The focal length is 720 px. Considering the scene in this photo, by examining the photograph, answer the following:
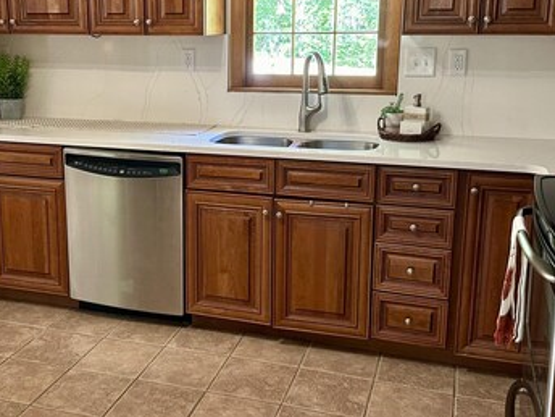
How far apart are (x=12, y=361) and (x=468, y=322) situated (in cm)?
198

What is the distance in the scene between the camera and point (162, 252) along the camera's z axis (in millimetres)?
3435

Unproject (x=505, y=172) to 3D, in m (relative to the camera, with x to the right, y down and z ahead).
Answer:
(0.89, -0.15, 2.97)

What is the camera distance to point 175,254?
342 centimetres

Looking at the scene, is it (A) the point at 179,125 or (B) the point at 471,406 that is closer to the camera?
(B) the point at 471,406

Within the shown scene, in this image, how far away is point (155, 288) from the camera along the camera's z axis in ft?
11.5

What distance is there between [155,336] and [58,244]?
698 mm

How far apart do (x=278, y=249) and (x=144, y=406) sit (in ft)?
3.01

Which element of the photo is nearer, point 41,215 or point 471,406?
point 471,406

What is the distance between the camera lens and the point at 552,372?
77.7 inches

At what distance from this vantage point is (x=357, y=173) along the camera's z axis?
10.2 ft

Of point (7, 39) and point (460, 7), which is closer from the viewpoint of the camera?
point (460, 7)

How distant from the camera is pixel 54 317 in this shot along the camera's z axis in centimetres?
363

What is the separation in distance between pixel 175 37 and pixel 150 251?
118 cm

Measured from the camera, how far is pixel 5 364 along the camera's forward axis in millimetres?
3101

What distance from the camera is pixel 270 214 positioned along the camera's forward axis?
3267 millimetres

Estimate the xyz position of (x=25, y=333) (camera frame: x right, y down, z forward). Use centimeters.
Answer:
(-122, 61, 342)

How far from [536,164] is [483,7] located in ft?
2.37

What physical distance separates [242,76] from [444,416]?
192 centimetres

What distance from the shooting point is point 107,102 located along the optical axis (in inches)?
157

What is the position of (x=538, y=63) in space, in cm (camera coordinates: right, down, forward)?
(118, -66, 342)
